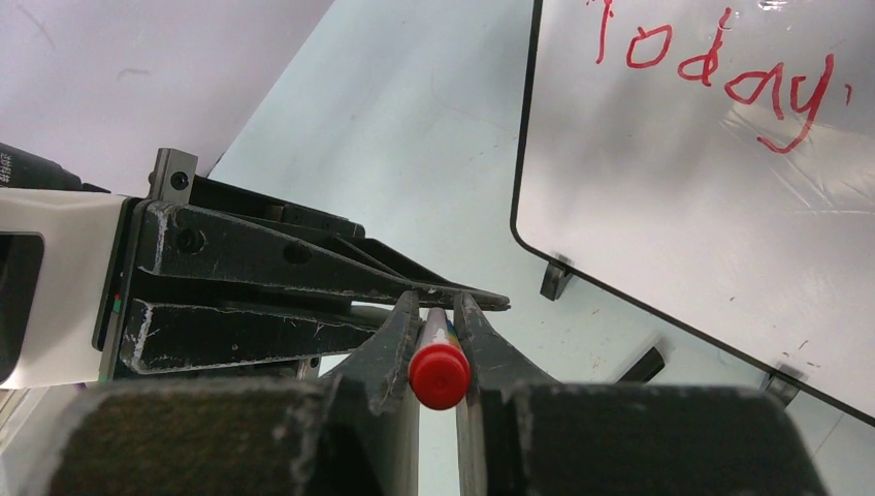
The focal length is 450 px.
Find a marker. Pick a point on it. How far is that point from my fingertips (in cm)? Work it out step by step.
Where the fingertips would meet: at (439, 300), depth ≈ 14.9 cm
Marker: at (439, 362), depth ≈ 8.0 cm
Forward = object depth − fingertip depth = 8.0 − 14.9 = -6.9 cm
Right of the fingertips ≈ 0.0 cm
Down from the fingertips ≈ 0.3 cm
Total distance = √(forward² + right² + down²) = √((-6.9)² + 0.0² + 0.3²) = 6.9 cm
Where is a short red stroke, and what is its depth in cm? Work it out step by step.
Location: (663, 30)
Edges: (649, 30), (649, 66)
Span in the image = 66 − 30 = 36 px
Actual span ≈ 1.7 cm
Depth = focal length × actual span ÷ span in the image = 450 × 1.7 ÷ 36 = 21.2 cm
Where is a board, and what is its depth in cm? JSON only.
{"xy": [693, 188], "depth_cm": 24.4}
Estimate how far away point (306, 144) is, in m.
0.546
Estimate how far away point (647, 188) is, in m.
0.263
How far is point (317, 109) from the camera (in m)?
0.556
